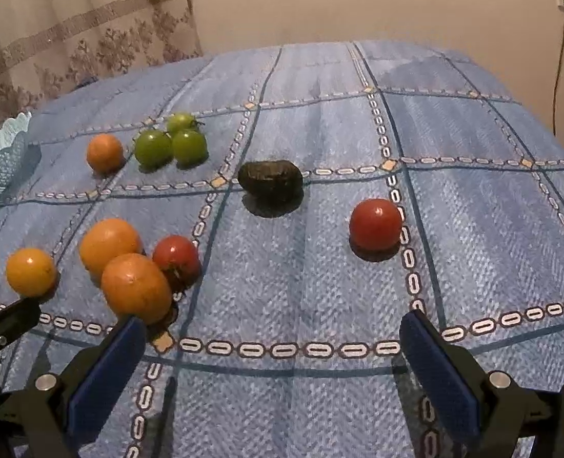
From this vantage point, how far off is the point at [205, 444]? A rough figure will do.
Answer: About 4 in.
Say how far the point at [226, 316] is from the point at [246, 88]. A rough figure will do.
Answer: About 11 in.
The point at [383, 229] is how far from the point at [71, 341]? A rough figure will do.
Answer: About 7 in.
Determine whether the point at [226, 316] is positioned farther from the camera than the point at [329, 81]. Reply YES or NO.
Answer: NO.
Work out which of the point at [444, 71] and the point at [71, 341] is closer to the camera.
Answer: The point at [71, 341].
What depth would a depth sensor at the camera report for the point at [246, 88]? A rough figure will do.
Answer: About 14 in.
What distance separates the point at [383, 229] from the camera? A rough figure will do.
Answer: About 6 in.
